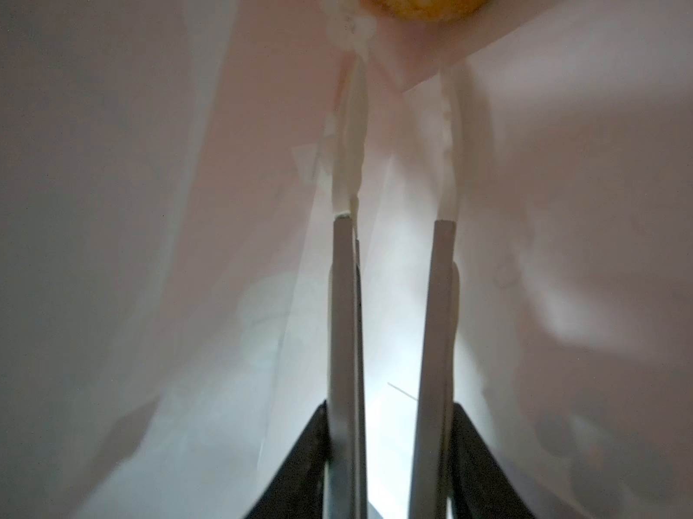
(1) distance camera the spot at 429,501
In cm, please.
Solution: approx. 7.3 cm
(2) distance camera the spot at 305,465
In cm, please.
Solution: approx. 7.0 cm
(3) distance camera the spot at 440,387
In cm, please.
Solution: approx. 8.2 cm
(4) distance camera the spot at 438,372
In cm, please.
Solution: approx. 8.3 cm
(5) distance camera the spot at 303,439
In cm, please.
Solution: approx. 7.8 cm
